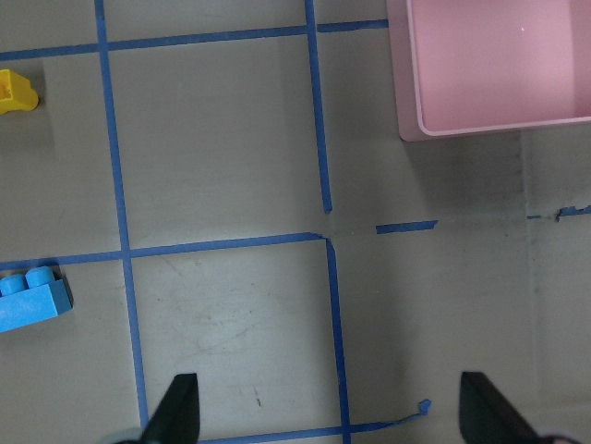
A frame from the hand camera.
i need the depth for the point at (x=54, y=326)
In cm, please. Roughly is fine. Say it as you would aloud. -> Fifty-one centimetres
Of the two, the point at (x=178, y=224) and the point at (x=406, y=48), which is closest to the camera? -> The point at (x=406, y=48)
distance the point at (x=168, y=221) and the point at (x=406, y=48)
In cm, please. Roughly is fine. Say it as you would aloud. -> Thirty-two centimetres
